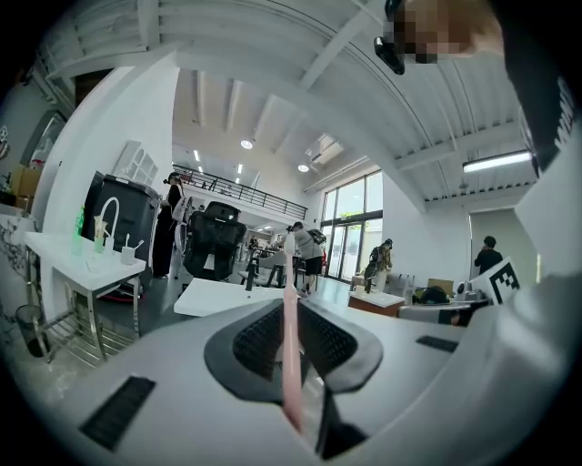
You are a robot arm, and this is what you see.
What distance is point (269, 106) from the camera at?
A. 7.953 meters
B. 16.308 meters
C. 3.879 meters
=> C. 3.879 meters
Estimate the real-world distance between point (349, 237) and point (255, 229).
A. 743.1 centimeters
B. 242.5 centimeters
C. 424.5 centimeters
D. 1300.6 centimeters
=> C. 424.5 centimeters
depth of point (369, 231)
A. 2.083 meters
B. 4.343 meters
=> B. 4.343 meters
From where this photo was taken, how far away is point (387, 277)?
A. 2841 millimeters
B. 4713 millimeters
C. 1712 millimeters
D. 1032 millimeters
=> A. 2841 millimeters
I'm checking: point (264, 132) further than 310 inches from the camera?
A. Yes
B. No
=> B. No
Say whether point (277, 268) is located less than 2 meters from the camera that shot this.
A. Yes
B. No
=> A. Yes
